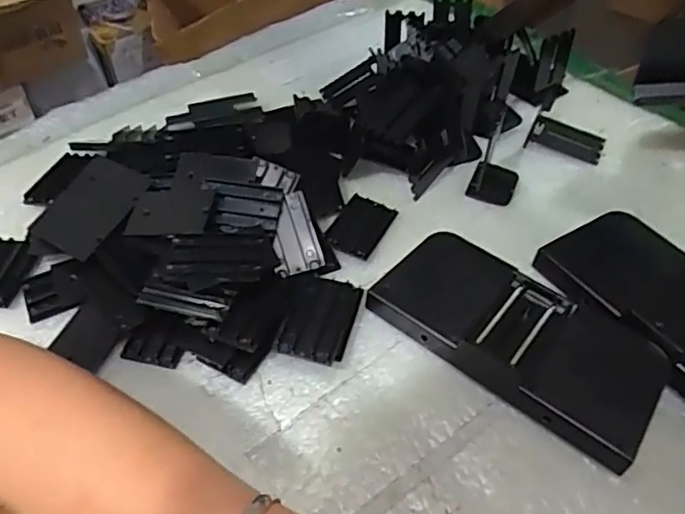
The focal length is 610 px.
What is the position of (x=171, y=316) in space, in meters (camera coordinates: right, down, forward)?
(-0.102, 0.036, 0.363)

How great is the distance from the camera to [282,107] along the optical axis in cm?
50.9

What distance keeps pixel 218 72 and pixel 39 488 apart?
40.1cm

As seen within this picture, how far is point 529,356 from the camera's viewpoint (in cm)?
33.5

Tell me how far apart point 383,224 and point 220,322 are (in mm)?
140

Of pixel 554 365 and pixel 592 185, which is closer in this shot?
pixel 554 365

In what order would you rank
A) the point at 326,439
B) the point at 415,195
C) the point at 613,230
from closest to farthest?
1. the point at 326,439
2. the point at 613,230
3. the point at 415,195

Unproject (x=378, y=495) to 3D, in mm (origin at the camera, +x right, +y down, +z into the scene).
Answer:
(18, 123, 313)

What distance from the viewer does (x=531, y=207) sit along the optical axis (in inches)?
17.15

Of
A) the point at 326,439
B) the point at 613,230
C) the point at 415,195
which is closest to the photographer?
the point at 326,439

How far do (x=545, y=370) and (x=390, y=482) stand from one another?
10.3 cm

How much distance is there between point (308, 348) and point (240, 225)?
9.6 cm

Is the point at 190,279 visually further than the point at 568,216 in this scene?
No

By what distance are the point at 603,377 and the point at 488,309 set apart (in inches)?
2.79

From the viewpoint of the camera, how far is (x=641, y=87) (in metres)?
0.41

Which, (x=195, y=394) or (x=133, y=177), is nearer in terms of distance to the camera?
(x=195, y=394)

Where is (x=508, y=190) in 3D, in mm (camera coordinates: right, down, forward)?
(122, -49, 447)

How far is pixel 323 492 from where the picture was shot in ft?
1.03

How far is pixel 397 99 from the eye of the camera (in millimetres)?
460

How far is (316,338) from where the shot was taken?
0.35 meters

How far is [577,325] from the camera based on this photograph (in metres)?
0.35

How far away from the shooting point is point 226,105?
19.14 inches

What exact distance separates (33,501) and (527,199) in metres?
0.35
